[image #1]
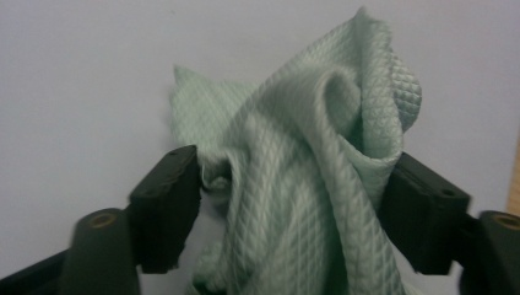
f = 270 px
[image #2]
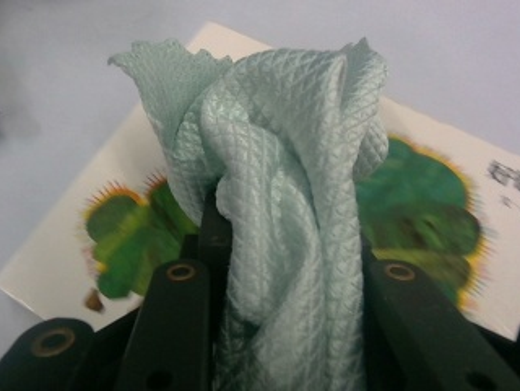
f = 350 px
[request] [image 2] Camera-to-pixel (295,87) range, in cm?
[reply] 8.0
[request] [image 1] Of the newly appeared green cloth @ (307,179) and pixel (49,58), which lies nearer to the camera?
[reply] newly appeared green cloth @ (307,179)
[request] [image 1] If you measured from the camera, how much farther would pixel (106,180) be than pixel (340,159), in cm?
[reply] 4.7
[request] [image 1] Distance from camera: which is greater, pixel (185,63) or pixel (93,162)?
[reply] pixel (185,63)
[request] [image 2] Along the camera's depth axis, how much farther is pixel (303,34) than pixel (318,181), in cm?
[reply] 9.5
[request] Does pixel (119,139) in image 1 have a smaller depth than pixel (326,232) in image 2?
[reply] no
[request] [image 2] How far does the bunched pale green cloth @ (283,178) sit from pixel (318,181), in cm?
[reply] 0.8
